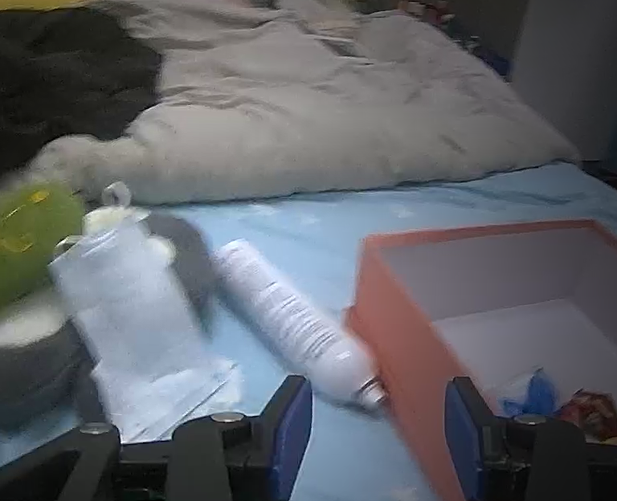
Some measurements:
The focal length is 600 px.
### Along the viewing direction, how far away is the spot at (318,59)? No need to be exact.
1095 mm

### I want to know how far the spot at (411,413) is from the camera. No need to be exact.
492 mm

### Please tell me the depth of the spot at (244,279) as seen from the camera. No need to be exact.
603 mm

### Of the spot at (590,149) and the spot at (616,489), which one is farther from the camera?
the spot at (590,149)

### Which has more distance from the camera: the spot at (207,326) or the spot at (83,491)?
the spot at (207,326)

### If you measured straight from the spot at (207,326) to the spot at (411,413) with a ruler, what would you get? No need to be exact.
225 mm

